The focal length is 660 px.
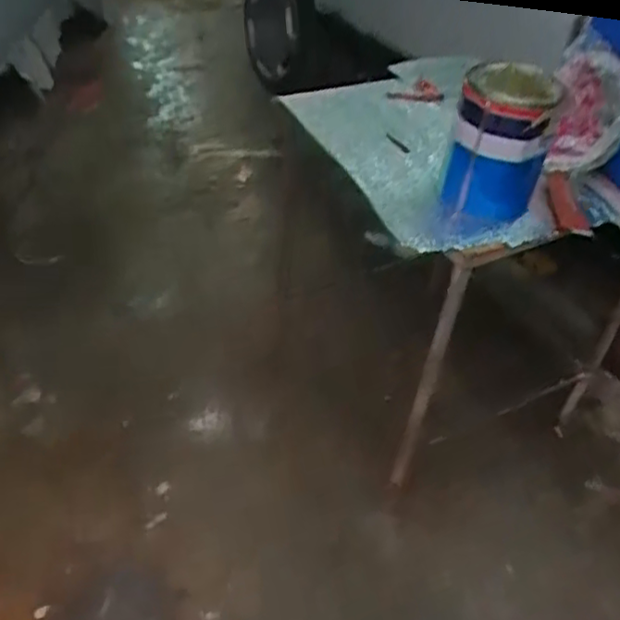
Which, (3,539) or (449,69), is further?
(3,539)

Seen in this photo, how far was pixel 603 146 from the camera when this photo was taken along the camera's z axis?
1.080 metres

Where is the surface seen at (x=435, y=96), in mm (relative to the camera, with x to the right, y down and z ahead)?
(239, -407, 1265)

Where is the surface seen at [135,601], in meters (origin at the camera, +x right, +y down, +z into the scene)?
(-0.355, 0.594, 1.348)

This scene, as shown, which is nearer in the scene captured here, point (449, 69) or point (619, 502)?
point (449, 69)

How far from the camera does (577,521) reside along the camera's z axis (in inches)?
59.16

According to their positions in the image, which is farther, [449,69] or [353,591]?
[353,591]

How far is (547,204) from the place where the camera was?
1062 mm

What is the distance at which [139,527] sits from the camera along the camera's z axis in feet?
4.748

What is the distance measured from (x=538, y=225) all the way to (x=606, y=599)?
855 millimetres

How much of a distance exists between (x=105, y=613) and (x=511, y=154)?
1149 mm

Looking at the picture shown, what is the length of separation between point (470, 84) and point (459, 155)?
109 mm

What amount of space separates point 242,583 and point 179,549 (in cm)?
18.0

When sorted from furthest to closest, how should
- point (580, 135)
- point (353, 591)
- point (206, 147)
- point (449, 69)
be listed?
point (206, 147) → point (353, 591) → point (449, 69) → point (580, 135)

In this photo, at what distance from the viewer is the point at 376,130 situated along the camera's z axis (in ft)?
3.873

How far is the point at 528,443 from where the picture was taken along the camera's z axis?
1.620 m

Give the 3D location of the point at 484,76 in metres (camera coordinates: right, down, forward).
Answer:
(0.253, -0.338, 0.960)

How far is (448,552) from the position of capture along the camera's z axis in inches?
59.14

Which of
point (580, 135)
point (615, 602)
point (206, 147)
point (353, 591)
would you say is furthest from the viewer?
point (206, 147)

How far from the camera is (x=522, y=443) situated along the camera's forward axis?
63.65 inches

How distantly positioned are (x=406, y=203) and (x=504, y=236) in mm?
164

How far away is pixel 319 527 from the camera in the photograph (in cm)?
160.6

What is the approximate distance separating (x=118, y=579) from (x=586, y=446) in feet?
3.710
